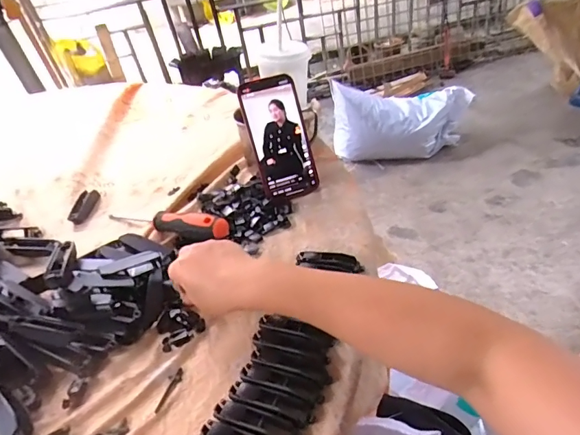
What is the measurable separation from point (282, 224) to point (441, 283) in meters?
0.925

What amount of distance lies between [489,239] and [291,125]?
1021mm

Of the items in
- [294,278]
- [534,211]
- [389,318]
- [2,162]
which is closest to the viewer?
[389,318]

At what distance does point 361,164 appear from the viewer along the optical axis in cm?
163.5

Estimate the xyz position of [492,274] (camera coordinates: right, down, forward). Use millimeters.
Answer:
(613, 174, 1222)

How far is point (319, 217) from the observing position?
536 millimetres

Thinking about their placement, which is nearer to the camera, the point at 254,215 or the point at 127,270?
the point at 127,270

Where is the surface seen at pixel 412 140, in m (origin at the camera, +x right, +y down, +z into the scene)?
(0.452, -0.282, 1.514)

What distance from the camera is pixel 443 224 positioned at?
1367 millimetres

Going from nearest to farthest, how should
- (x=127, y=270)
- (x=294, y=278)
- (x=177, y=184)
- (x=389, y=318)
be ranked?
1. (x=389, y=318)
2. (x=294, y=278)
3. (x=127, y=270)
4. (x=177, y=184)

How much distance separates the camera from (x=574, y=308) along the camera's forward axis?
109.8cm

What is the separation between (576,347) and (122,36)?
213.5 cm

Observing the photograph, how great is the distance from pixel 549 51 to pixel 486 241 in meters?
0.625

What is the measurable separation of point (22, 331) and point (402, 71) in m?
1.766

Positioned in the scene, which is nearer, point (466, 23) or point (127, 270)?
point (127, 270)

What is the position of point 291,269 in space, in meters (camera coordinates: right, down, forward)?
(0.002, 0.046, 0.372)

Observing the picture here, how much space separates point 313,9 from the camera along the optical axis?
5.991 feet

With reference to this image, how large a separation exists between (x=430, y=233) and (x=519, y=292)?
0.326m

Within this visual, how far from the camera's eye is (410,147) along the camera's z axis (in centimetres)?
153.1

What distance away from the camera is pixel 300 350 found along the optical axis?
0.389 meters

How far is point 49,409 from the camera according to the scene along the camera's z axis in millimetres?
394

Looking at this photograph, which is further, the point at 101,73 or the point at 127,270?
the point at 101,73

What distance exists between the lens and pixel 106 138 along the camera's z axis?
0.753 m
